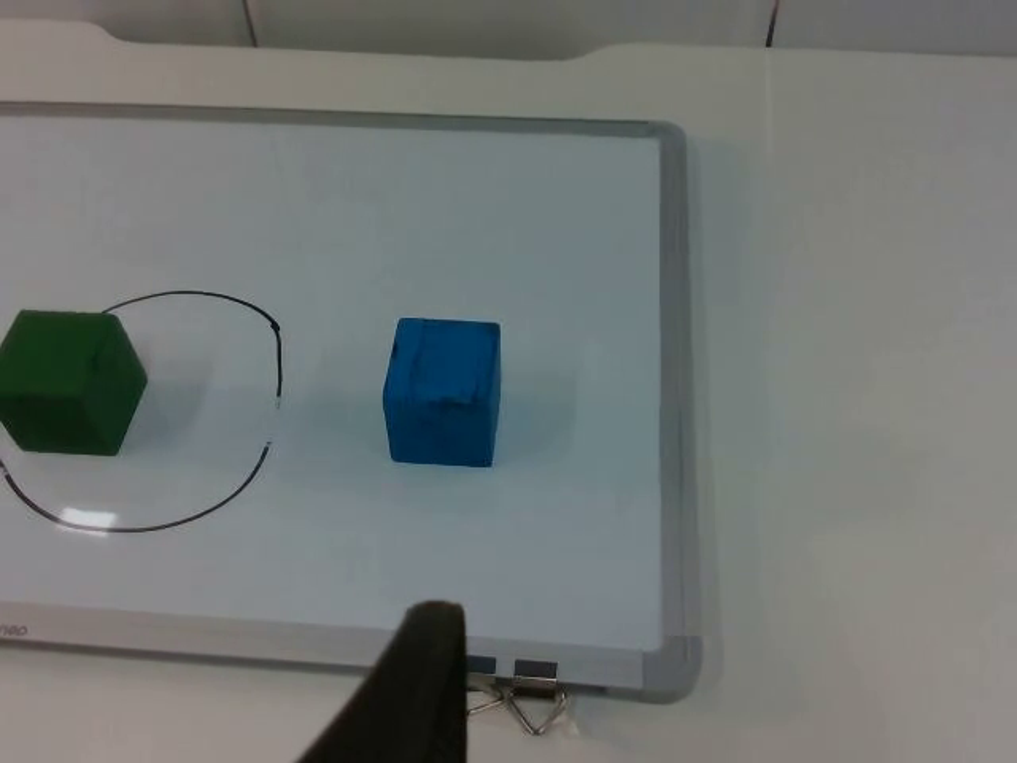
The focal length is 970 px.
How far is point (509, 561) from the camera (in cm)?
42.3
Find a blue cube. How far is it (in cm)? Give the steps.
Pixel: (447, 393)
Endpoints: (437, 465), (445, 320)
Size in the image = √((445 - 437)² + (465 - 320)²) = 145 px
True size ≈ 6.8 cm
Distance = focal length · true size / size in the image = 970 · 6.8 / 145 = 45.5 cm
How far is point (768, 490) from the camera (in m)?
0.45
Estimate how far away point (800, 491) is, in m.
0.45
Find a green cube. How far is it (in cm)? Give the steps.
Pixel: (69, 383)
Endpoints: (70, 453), (75, 311)
Size in the image = √((75 - 70)² + (453 - 311)²) = 142 px
True size ≈ 6.7 cm
Distance = focal length · true size / size in the image = 970 · 6.7 / 142 = 45.8 cm
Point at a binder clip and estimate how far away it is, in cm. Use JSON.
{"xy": [533, 703], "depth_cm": 38.8}
